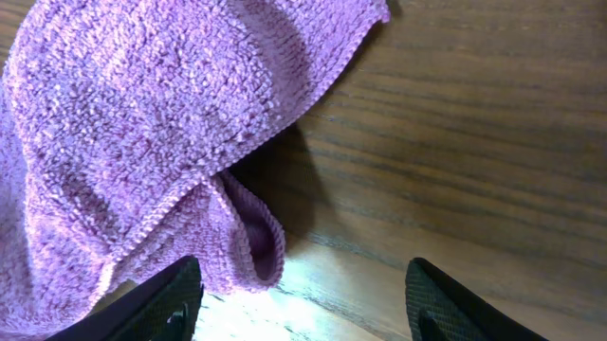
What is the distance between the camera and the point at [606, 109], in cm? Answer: approximately 10.3 centimetres
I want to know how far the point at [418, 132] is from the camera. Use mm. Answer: approximately 119 millimetres
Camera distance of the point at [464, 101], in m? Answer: approximately 0.115 metres
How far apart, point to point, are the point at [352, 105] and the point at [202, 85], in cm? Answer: approximately 5.9 centimetres
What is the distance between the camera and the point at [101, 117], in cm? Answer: approximately 10.6 centimetres
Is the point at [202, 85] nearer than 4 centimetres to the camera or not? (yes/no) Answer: no
